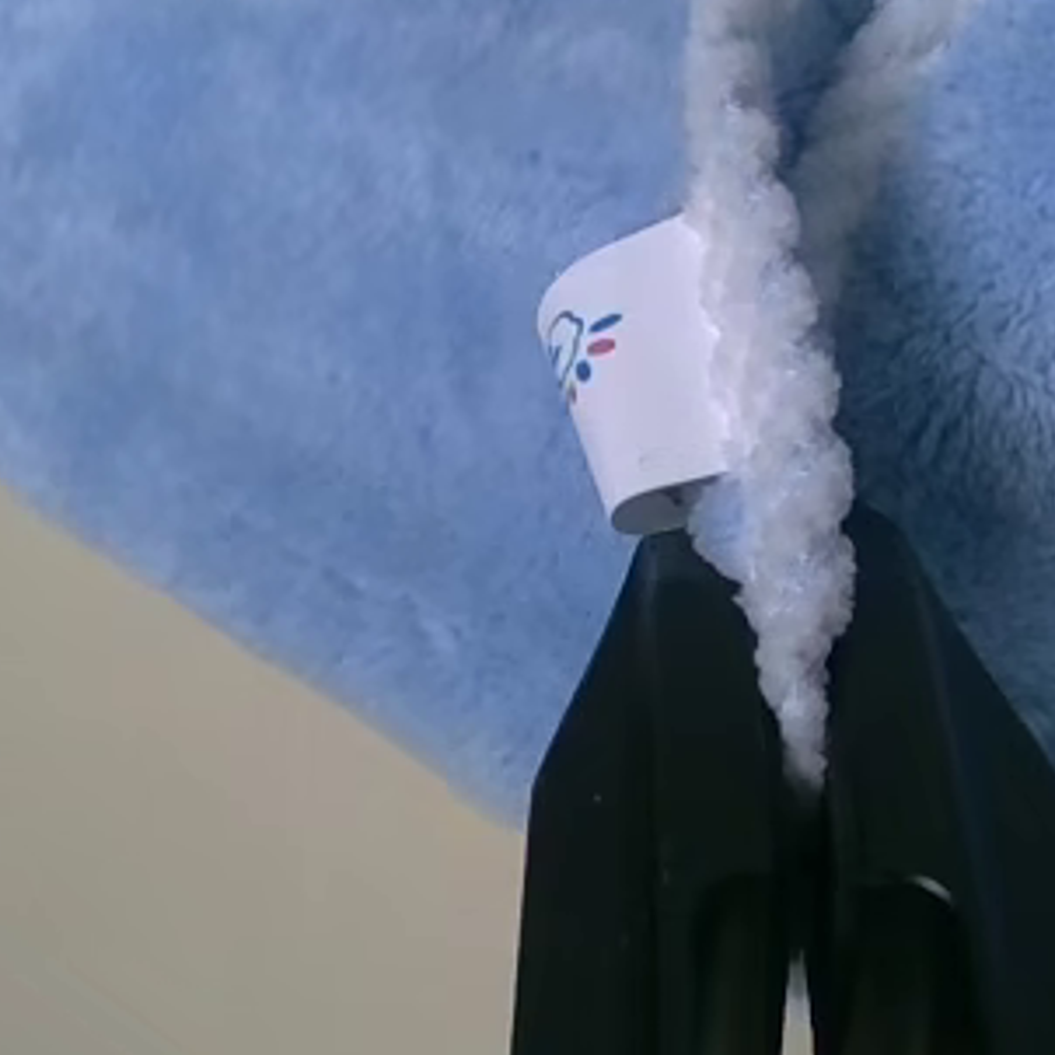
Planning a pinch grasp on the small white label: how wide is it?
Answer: 1.4 centimeters
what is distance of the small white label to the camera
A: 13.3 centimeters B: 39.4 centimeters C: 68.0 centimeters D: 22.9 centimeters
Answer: A
